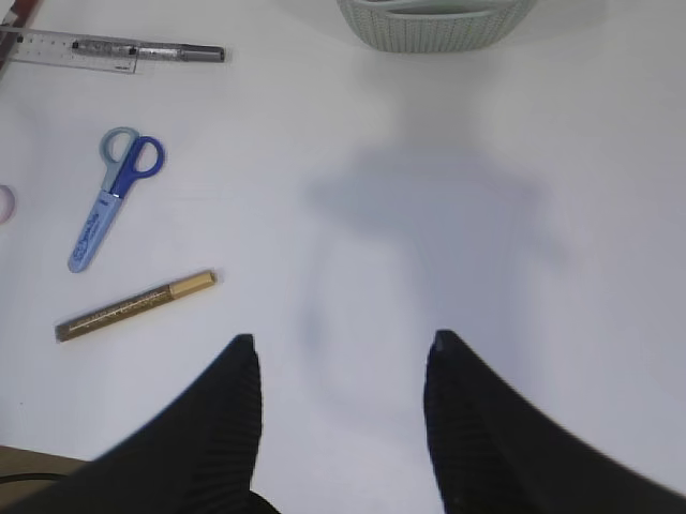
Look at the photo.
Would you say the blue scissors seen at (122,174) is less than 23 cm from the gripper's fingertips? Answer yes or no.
No.
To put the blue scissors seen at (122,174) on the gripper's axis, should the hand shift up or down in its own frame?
Down.
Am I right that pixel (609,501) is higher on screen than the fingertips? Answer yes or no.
No.
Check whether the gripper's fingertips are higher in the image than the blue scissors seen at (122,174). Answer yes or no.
No.
